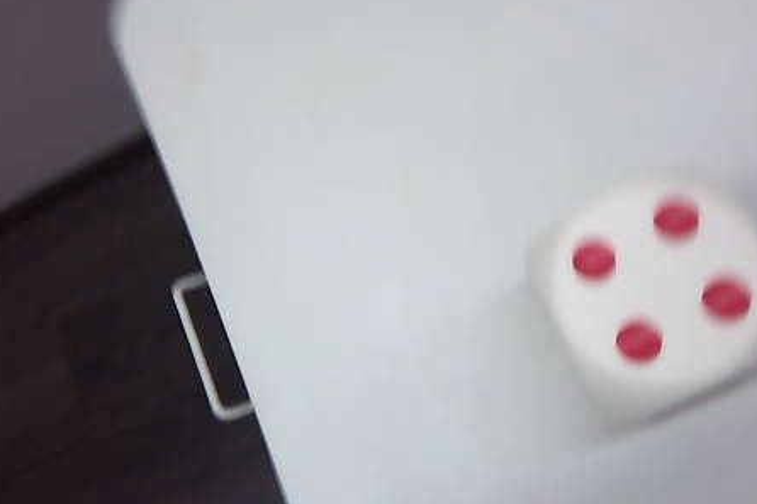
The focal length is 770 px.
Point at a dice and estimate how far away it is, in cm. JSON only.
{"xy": [662, 294], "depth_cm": 27.0}
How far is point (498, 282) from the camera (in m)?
0.379
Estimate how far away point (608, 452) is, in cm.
34.8
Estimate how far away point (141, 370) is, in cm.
123.3
